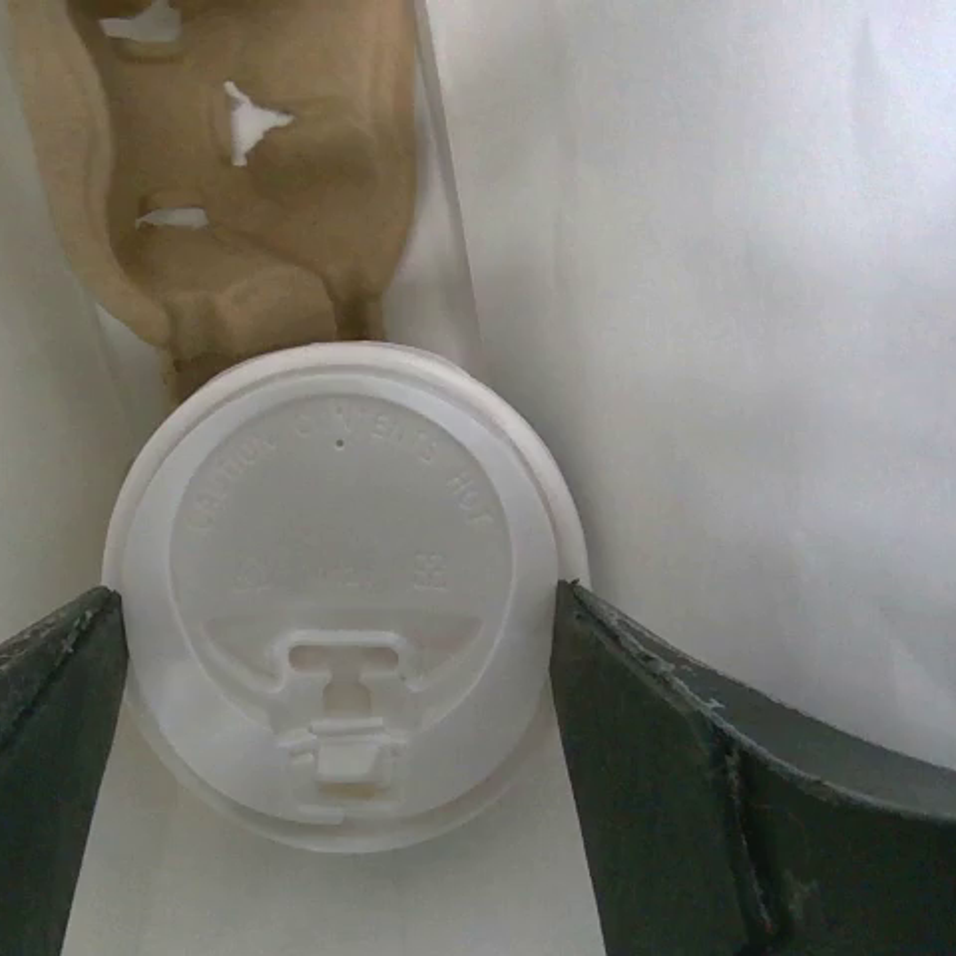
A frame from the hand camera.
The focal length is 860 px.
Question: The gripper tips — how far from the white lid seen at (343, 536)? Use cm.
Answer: about 1.5 centimeters

